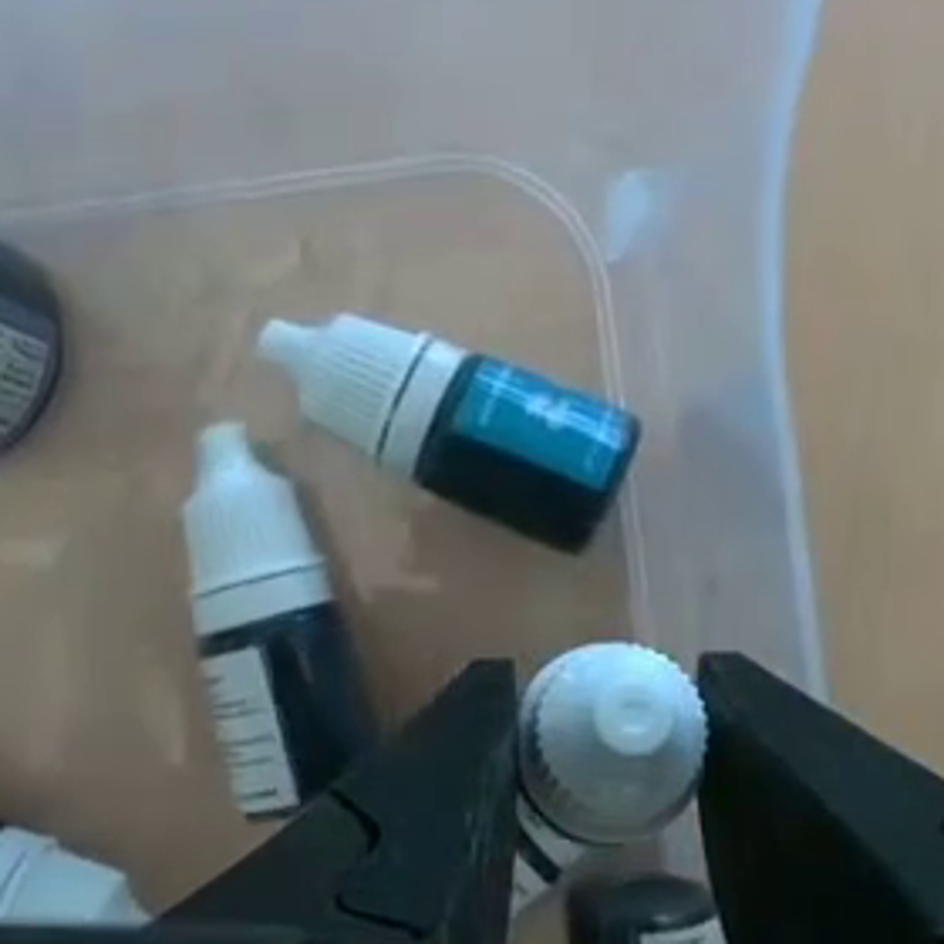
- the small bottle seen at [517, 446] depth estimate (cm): 13.7
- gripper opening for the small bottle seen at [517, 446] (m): 0.018
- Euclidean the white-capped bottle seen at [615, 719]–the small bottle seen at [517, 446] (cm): 5.2
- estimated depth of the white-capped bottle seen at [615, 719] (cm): 9.2
